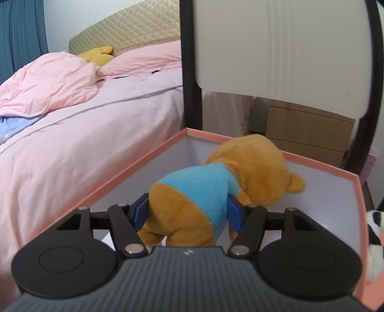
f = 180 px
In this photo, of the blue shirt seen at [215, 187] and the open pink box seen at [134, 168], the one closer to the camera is the blue shirt.
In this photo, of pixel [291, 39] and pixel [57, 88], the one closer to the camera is pixel [291, 39].
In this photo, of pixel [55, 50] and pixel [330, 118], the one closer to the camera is pixel [330, 118].
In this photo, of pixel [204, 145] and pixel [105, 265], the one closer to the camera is pixel [105, 265].
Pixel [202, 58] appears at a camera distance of 266 mm.
